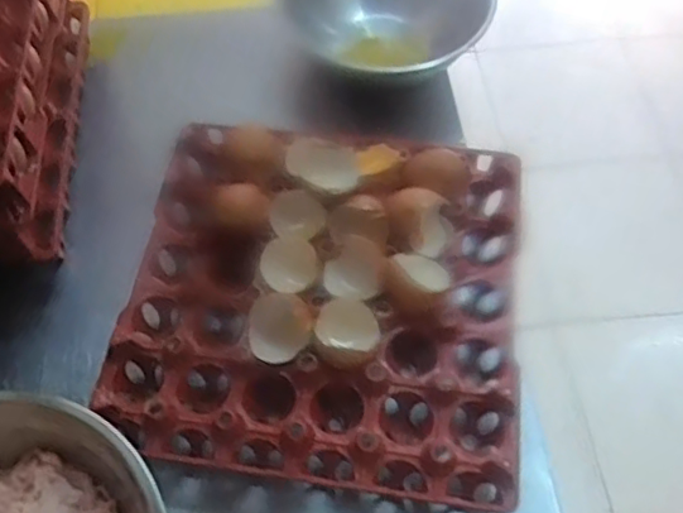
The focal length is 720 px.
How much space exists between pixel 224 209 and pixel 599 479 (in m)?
1.359

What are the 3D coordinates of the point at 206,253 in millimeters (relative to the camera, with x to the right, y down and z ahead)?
(-105, -2, 554)

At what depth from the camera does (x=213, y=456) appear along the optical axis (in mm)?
476

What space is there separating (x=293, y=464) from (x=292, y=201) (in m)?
0.195

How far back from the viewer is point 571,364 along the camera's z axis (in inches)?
62.03

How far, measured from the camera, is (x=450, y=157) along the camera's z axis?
0.551m

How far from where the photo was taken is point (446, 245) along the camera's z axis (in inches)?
21.14

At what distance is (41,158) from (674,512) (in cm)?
157.8

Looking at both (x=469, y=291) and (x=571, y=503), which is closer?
(x=469, y=291)

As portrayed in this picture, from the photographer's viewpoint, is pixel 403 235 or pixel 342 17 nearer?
pixel 403 235

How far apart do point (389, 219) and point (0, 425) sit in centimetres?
29.7

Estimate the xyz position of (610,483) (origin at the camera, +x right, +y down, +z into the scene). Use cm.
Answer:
(58.6, 49.4, 160.9)

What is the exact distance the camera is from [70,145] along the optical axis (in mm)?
618

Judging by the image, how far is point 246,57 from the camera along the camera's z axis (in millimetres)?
665

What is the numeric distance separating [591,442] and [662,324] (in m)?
0.301

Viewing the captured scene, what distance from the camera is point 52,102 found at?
607mm

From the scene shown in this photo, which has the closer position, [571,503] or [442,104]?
[442,104]

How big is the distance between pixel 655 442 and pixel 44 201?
147.8cm

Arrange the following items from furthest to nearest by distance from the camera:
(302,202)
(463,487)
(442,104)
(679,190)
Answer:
(679,190)
(442,104)
(302,202)
(463,487)

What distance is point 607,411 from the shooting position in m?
1.605

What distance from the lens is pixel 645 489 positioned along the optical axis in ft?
5.307

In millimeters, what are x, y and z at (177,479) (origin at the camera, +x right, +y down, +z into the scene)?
(-113, 154, 493)

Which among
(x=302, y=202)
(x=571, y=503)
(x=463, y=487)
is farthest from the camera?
(x=571, y=503)
